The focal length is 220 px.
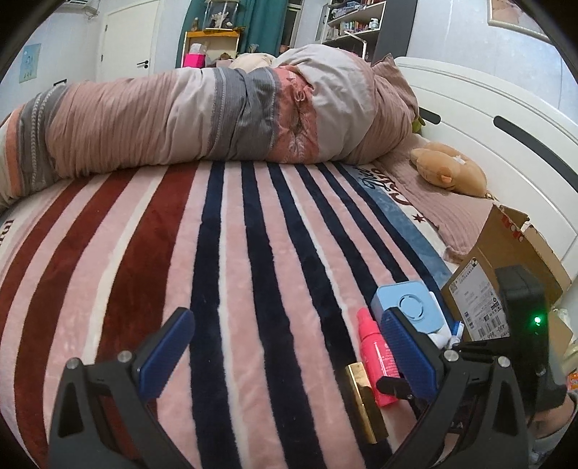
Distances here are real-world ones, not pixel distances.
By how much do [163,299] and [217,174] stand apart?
1.061 feet

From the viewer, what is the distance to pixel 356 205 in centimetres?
45.4

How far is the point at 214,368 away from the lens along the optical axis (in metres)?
0.171

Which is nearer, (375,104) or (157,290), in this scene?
(157,290)

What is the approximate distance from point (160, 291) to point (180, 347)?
162 millimetres

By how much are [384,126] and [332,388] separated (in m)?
0.615

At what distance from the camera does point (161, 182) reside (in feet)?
1.283

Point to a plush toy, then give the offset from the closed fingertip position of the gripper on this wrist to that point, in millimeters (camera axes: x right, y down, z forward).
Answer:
[448, 167], offset (405, -229, 301)

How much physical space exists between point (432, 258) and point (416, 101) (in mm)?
565

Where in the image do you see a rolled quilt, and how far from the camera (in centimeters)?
(202, 119), 38.2 centimeters

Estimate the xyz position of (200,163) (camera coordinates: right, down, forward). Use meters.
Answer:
(-0.211, -0.191, 0.474)

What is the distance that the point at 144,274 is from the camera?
0.748 ft

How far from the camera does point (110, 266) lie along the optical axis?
21.8 cm

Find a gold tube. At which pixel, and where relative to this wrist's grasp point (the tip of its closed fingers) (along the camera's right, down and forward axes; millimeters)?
(365, 400), offset (72, 112, 31)

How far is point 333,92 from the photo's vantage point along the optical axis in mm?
420

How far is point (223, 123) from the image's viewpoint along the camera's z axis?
1.334 feet

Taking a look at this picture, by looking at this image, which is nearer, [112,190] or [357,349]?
[357,349]

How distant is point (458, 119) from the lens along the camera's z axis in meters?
0.643

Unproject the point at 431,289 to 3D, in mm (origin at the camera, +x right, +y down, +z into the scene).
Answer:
(230, 74, 300)

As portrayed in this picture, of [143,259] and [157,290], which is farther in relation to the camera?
[143,259]
